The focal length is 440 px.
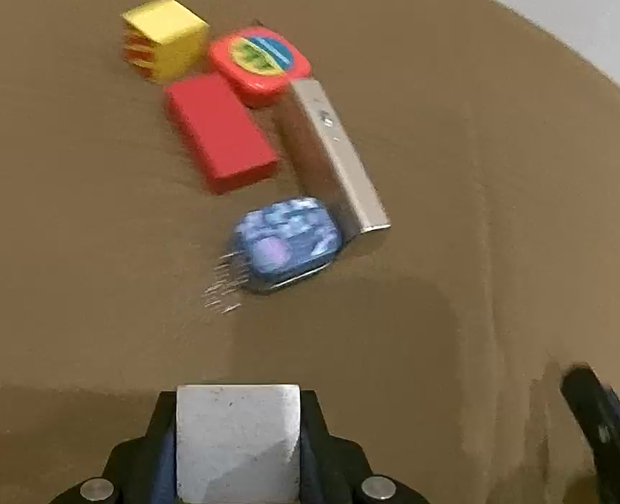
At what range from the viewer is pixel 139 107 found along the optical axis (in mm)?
203

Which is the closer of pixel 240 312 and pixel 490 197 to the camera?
pixel 240 312

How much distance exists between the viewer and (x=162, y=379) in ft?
0.51

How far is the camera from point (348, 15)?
11.39 inches

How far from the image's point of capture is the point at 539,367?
215 mm

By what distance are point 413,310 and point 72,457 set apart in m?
0.16

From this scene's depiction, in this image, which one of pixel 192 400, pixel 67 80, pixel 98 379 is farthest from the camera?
pixel 67 80

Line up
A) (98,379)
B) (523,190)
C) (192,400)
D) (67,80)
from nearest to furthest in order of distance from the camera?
1. (192,400)
2. (98,379)
3. (67,80)
4. (523,190)

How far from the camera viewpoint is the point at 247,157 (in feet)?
0.62

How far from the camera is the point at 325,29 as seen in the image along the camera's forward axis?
0.27 m

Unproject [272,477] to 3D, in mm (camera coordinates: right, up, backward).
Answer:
(-8, -54, -97)

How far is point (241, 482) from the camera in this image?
0.10m

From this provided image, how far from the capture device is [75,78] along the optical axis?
20.2 cm

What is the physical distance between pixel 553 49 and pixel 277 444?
0.46m

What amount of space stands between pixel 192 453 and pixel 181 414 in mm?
10

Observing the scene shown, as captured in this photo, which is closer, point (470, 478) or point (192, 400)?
point (192, 400)

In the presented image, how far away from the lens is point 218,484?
9.4 cm

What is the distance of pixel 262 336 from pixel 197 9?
0.704 ft

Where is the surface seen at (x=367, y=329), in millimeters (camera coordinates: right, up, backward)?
(26, -34, -192)

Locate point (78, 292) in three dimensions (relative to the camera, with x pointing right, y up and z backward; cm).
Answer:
(-9.2, -1.5, -15.9)

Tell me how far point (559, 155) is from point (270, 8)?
236mm

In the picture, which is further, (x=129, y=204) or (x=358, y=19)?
(x=358, y=19)

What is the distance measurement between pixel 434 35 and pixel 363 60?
0.289 feet
